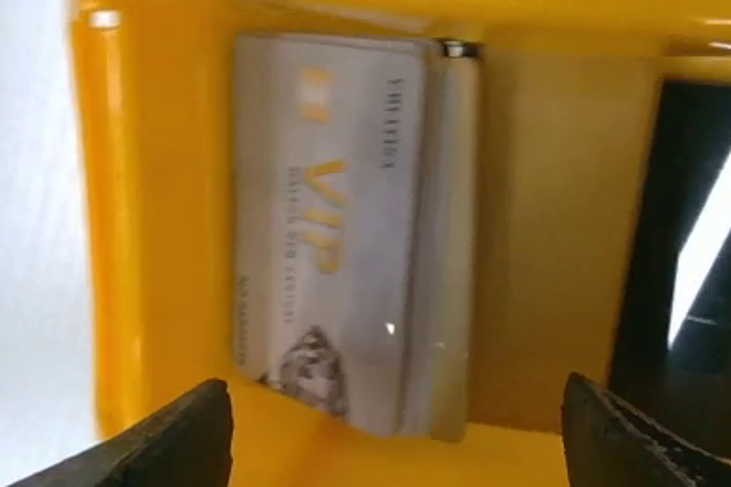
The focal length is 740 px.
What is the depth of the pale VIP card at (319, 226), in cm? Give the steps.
True span ≈ 8.1 cm
Opposite edges: (308, 402), (332, 38)
Span in the image = √((332 − 308)² + (402 − 38)²) = 365 px
Distance = focal length × true span ÷ span in the image = 740 × 8.1 ÷ 365 = 16.4 cm
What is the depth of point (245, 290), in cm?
17.0
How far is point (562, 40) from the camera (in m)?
0.15
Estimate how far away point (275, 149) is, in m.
0.16
